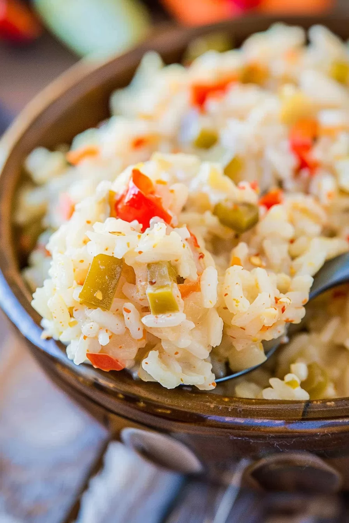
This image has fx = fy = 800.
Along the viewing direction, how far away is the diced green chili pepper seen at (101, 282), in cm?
16.1cm.
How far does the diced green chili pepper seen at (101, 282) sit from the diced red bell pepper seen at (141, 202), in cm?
2.0cm.
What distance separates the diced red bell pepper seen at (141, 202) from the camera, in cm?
17.0cm.
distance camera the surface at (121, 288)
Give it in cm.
16.6cm.
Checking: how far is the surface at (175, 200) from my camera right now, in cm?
17.8cm.
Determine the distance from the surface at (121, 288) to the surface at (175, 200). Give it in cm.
2.5cm.
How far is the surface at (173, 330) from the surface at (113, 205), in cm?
3.4cm.
